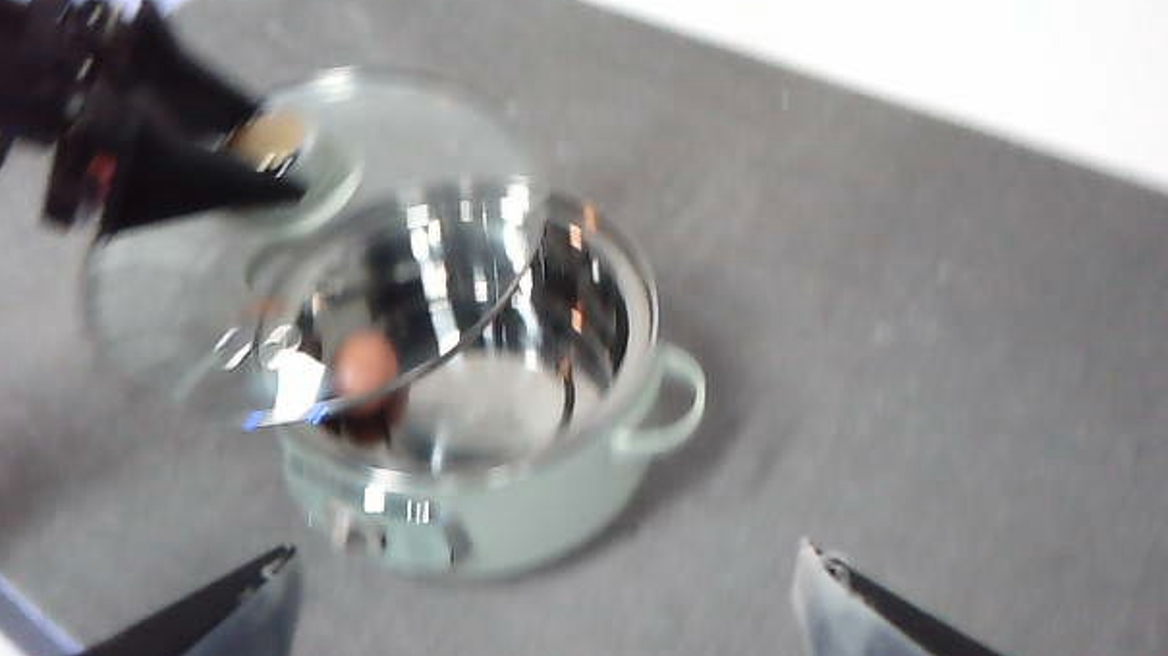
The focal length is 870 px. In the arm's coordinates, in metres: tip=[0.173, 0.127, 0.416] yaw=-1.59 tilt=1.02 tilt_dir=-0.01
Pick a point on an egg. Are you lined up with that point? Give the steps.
Egg: at (367, 363)
Going straight down, the gripper lands: below the image
Offset right in the image ~ -0.127 m
Offset up in the image ~ 0.293 m
Image right, in the arm's axes = (cos(yaw), sin(yaw)) = (cos(-1.59), sin(-1.59)) = (-0.019, -1.000)
Image up, in the arm's axes = (-sin(yaw), cos(yaw)) = (1.000, -0.019)
Move = offset right * image right + offset up * image up = -0.127 * (-0.019, -1.000) + 0.293 * (1.000, -0.019) = (0.295, 0.121) m
Goal = tip + move = (0.173, 0.127) + (0.295, 0.121) = (0.468, 0.248) m
Length of the move = sqrt(0.295**2 + 0.121**2) = 0.319 m
Lined up (within 0.02 m)? 0.319 >= 0.02, so no
